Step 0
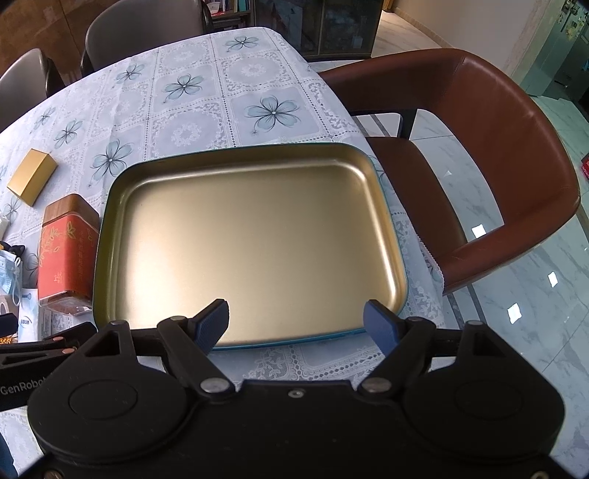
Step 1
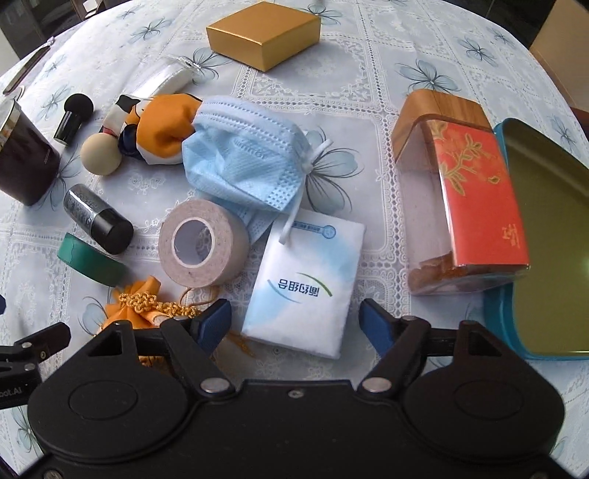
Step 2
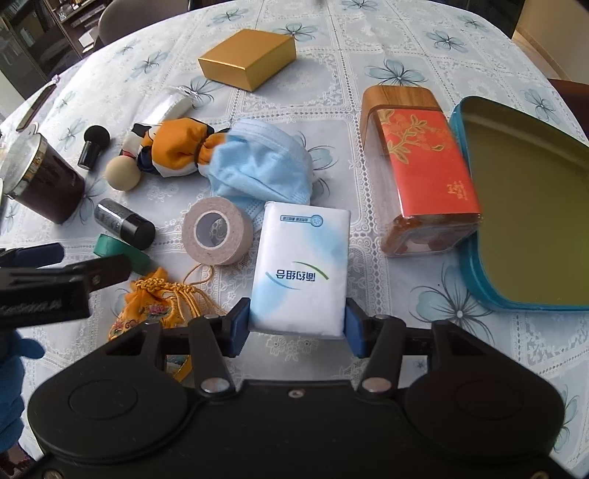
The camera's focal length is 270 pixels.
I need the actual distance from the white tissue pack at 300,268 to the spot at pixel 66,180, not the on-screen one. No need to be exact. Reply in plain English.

Just about 30 cm.

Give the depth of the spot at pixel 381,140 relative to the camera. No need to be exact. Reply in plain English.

The depth is 17 cm.

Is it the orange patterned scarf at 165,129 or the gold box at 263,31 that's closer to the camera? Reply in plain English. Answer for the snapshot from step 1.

That's the orange patterned scarf.

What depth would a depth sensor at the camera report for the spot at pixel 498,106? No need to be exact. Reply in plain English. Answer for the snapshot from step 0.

I'd estimate 48 cm.

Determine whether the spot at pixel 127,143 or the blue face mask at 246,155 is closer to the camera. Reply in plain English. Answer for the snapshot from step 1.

The blue face mask at 246,155 is in front.

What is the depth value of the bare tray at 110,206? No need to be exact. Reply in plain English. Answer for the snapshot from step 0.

Roughly 27 cm.

